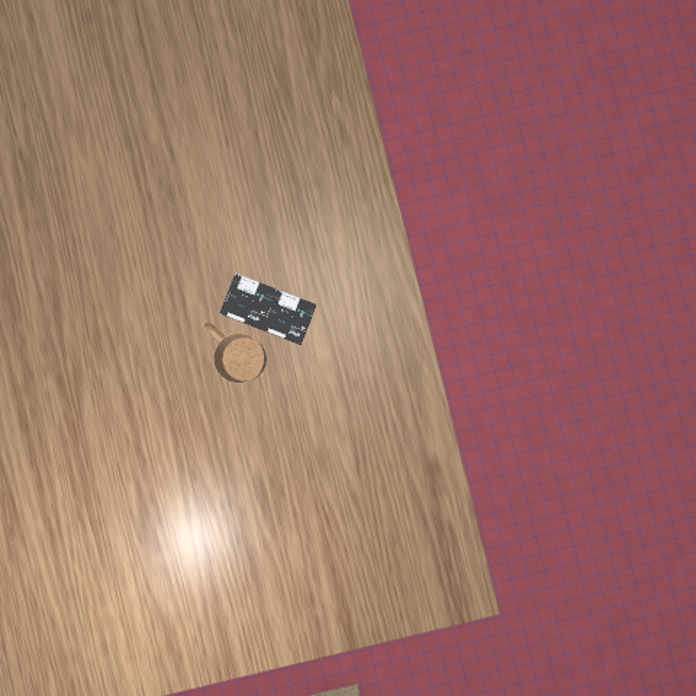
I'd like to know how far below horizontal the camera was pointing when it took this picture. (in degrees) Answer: about 86 degrees
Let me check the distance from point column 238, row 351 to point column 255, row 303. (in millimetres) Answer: about 97 mm
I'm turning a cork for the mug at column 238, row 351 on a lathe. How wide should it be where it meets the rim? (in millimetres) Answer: about 76 mm
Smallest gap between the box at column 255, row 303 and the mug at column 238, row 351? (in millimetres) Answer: about 17 mm
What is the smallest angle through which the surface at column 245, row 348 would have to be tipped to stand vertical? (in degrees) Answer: about 90 degrees
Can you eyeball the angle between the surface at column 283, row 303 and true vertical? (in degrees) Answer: about 90 degrees
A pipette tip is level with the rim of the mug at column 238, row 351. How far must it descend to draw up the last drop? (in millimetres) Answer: about 88 mm
